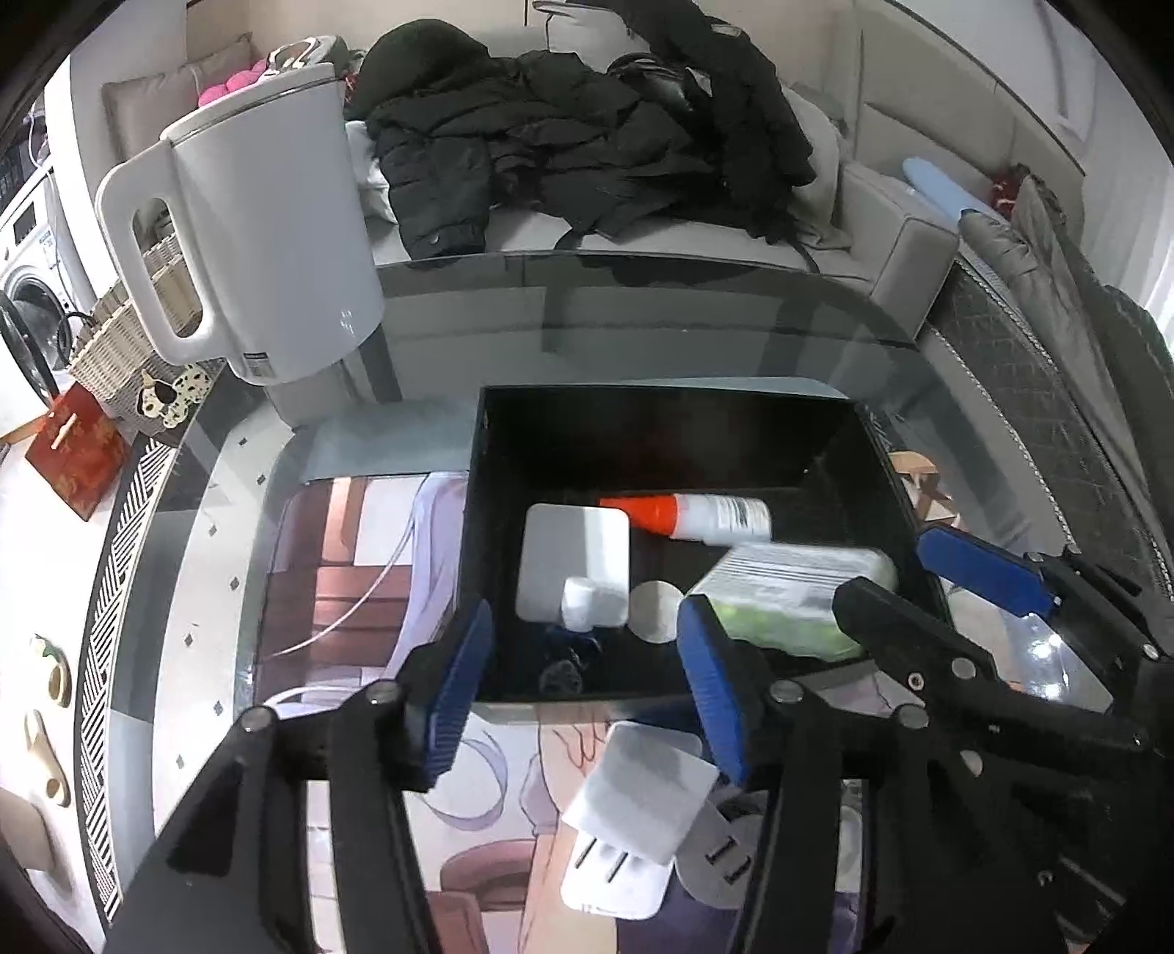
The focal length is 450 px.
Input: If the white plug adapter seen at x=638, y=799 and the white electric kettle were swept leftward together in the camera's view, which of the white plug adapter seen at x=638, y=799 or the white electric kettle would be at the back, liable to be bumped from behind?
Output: the white plug adapter
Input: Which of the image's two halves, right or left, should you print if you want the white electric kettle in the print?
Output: left
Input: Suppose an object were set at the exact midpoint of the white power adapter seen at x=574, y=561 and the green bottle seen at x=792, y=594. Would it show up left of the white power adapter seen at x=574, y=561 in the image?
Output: no
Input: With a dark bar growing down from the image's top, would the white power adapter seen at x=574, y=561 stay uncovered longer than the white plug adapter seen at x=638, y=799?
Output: no
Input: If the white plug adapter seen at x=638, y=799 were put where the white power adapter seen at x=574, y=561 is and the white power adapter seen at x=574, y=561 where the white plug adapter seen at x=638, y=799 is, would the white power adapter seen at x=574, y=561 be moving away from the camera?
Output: no
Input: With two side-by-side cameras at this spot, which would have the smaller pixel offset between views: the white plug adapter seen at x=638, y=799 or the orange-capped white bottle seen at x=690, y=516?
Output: the orange-capped white bottle
